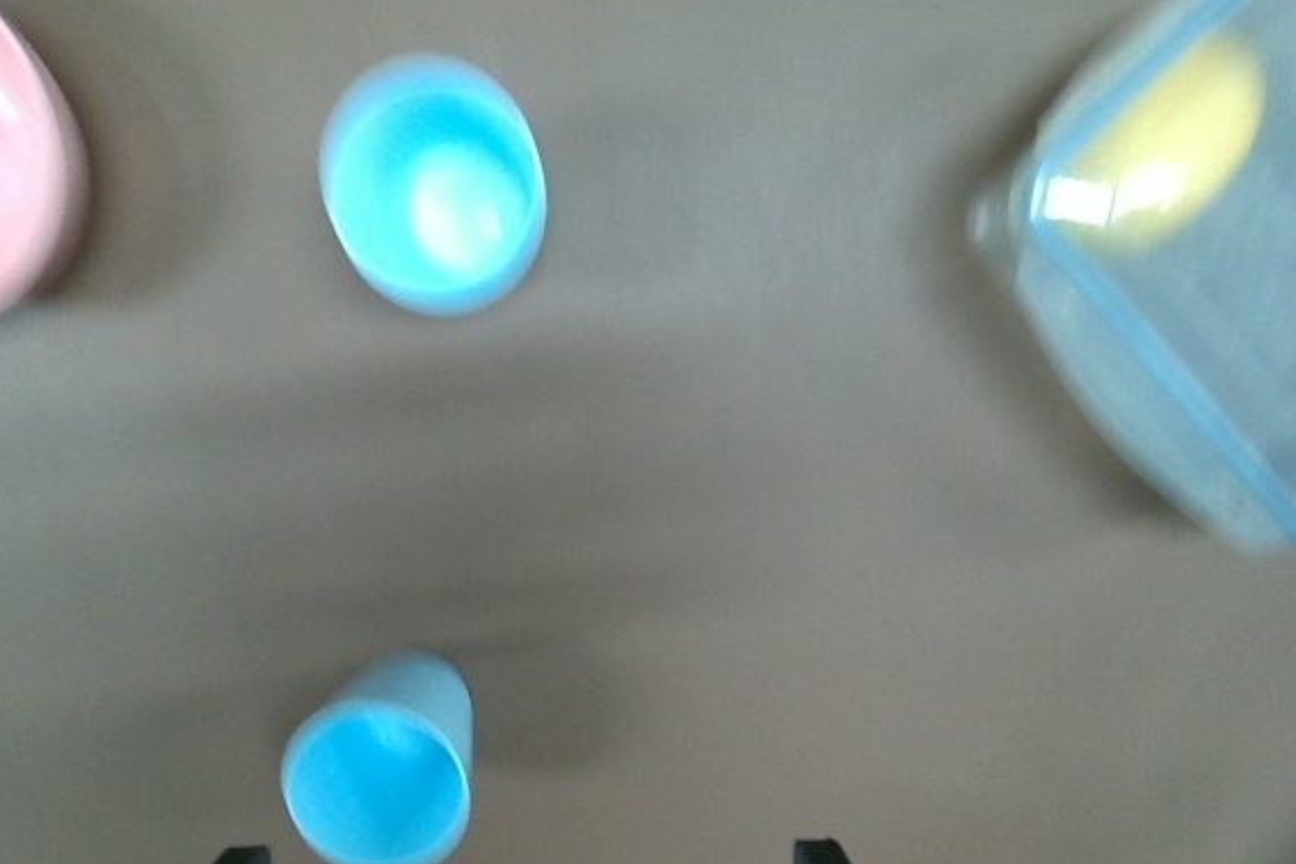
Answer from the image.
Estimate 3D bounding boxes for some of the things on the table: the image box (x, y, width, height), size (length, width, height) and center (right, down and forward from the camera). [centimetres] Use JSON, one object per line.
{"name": "blue cup", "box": [320, 55, 226, 260], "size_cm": [10.4, 7.8, 6.4], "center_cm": [-8.2, -10.1, 35.7]}

